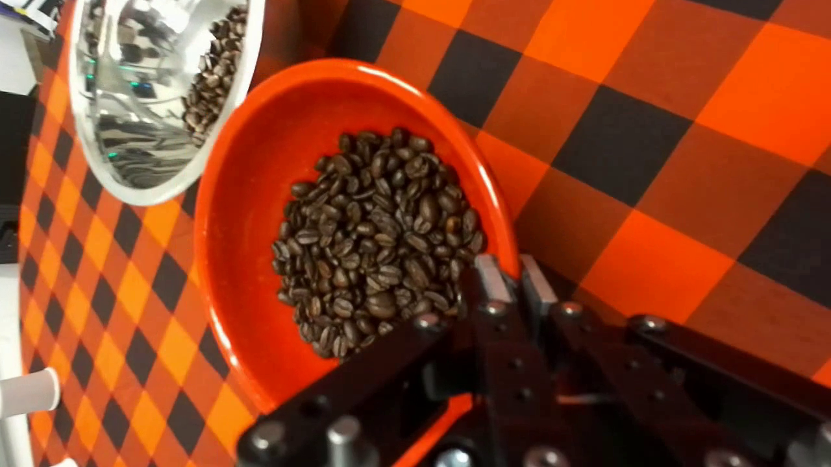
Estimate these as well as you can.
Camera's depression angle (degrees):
57°
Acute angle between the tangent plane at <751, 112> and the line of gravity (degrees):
90°
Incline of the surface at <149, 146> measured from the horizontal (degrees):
56°
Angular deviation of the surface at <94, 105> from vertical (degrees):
39°
